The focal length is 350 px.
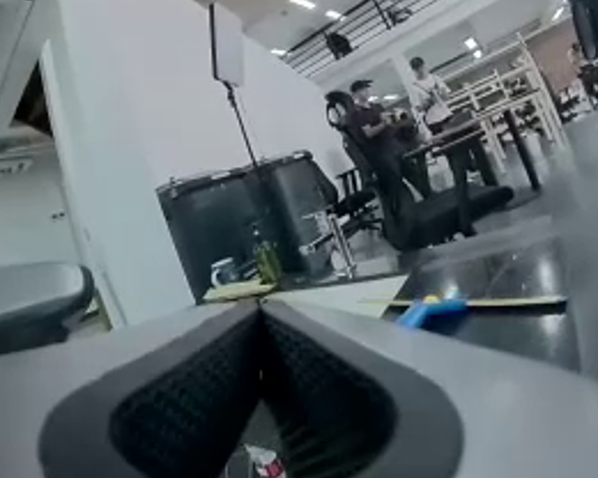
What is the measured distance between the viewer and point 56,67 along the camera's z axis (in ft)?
4.27

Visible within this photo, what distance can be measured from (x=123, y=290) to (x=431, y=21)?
6121 millimetres

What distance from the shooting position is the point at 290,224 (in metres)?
2.53

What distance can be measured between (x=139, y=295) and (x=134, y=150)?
2.177 feet

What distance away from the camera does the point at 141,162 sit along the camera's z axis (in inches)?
58.33

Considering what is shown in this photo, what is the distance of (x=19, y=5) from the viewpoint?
140.3 cm

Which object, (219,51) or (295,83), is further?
(295,83)

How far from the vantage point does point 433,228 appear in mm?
1534

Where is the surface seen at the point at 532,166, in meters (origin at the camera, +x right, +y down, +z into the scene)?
(1.964, -0.503, 2.632)

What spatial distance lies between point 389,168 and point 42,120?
3.54 m

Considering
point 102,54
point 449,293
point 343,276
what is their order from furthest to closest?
point 102,54 → point 343,276 → point 449,293

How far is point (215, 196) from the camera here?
1.97 m

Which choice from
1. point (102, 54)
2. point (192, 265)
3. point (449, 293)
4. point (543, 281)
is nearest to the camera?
point (543, 281)

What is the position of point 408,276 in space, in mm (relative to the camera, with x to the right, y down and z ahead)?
(230, 85, 748)

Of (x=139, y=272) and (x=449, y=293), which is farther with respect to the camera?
(x=139, y=272)

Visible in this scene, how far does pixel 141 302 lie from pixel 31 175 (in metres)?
3.68

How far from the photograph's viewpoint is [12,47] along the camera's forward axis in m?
1.70

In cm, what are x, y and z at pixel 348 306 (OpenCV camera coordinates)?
(10.1, 14.0, 73.7)

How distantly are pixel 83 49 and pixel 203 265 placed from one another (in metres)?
1.28

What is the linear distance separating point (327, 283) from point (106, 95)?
4.198ft

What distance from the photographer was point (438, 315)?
0.53 meters

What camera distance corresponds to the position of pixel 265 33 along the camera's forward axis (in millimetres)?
7625

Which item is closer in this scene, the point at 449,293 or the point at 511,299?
the point at 511,299
